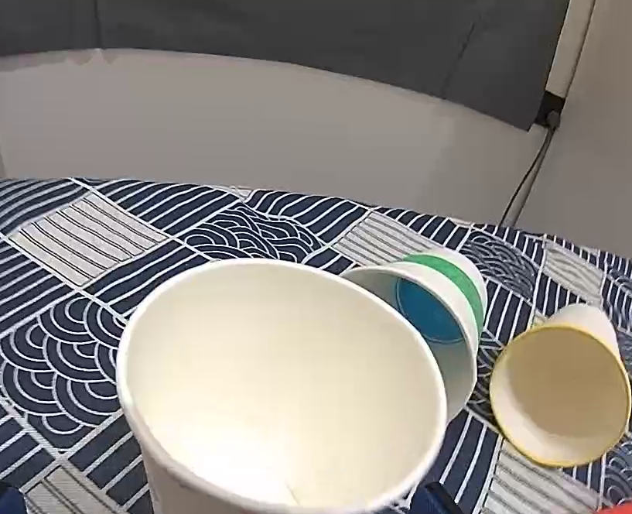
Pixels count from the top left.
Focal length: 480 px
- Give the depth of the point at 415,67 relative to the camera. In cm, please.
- It's 89.9 cm away.
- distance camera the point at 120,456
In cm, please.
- Approximately 15.6 cm.
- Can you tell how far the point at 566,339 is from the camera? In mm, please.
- Roughly 199 mm.
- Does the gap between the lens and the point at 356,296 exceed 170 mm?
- no
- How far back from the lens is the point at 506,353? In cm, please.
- I'd estimate 22.0 cm.
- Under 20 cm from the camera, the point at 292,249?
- no
